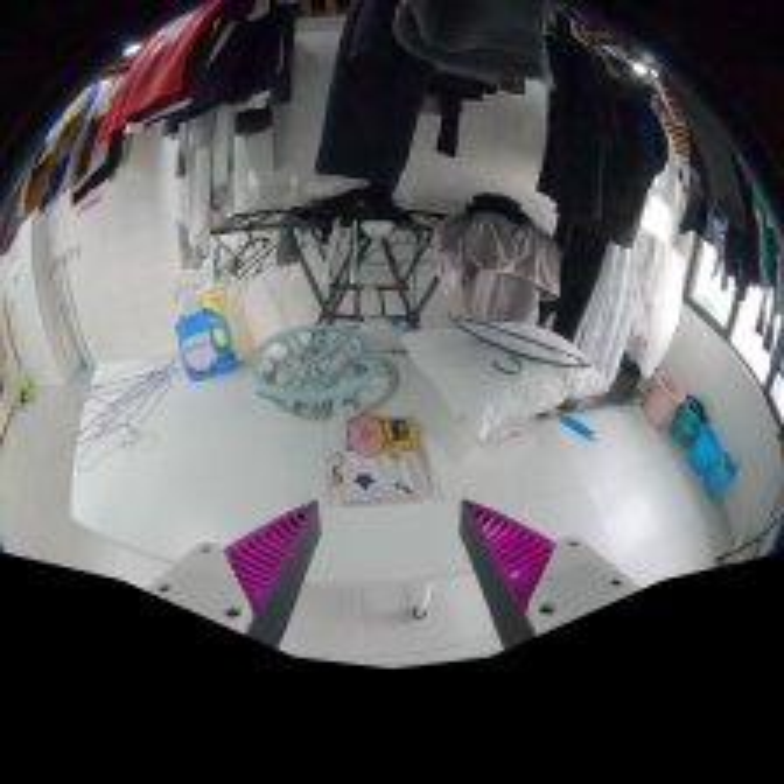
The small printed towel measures 165 mm across.
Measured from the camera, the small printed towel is 557 mm away.
